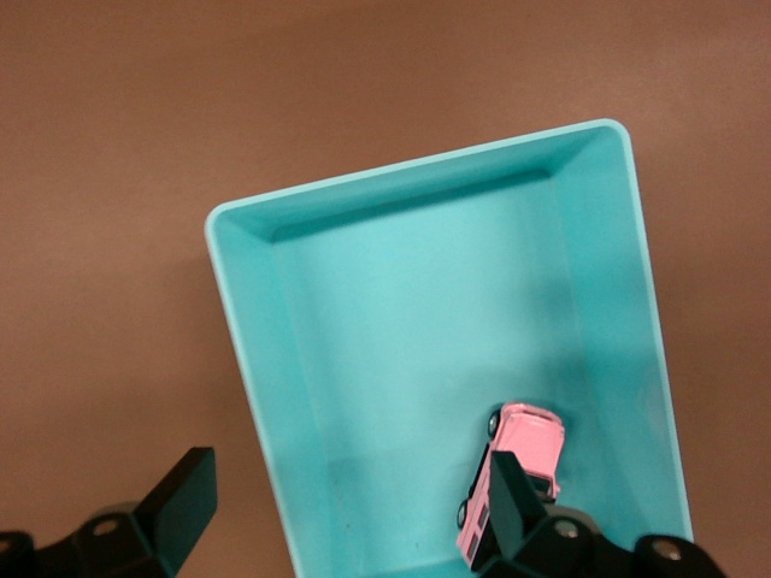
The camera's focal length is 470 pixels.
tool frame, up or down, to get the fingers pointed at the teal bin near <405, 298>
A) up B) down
A) up
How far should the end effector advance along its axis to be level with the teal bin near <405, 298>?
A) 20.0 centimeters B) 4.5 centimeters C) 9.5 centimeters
A) 20.0 centimeters
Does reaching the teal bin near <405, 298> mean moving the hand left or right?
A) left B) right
B) right
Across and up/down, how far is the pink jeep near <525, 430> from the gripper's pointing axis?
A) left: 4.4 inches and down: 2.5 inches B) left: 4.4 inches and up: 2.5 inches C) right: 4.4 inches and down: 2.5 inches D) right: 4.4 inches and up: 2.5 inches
C) right: 4.4 inches and down: 2.5 inches
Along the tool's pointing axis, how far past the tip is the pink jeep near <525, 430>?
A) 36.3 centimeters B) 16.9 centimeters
B) 16.9 centimeters
